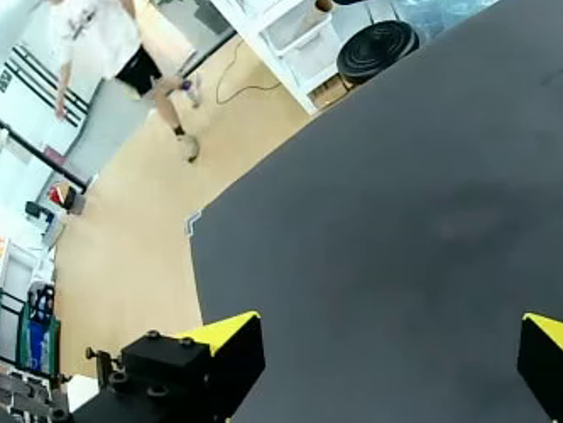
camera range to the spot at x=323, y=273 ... 0.38 m.
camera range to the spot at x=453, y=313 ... 0.27 m.
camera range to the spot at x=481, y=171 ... 0.31 m.
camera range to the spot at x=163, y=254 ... 2.04 m.
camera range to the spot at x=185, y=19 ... 2.78 m.
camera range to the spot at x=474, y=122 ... 0.34 m.
